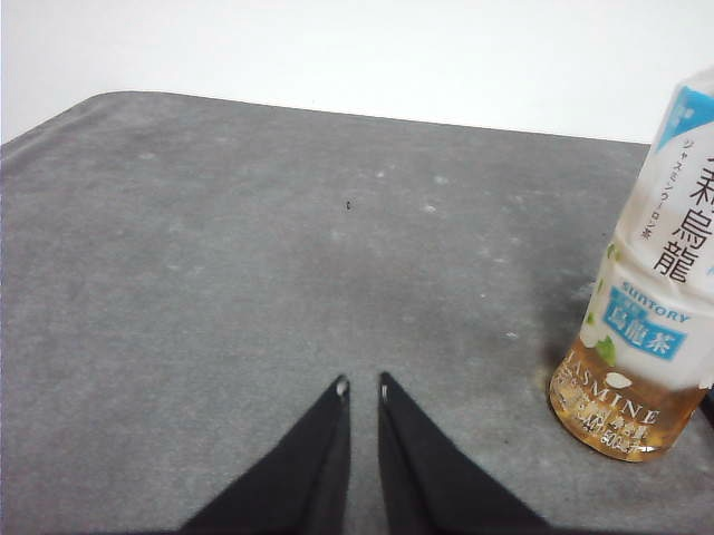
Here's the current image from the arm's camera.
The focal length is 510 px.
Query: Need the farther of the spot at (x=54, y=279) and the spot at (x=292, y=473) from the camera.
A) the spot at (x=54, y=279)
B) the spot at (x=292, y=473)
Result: A
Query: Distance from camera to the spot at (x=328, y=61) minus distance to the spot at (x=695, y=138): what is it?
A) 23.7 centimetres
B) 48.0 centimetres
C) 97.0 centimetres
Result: B
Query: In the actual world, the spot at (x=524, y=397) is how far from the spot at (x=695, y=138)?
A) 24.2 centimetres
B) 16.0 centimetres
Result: B
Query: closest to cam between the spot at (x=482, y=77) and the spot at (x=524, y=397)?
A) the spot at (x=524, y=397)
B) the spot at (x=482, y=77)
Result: A
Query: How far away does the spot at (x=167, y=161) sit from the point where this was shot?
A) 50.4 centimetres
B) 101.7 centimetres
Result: A
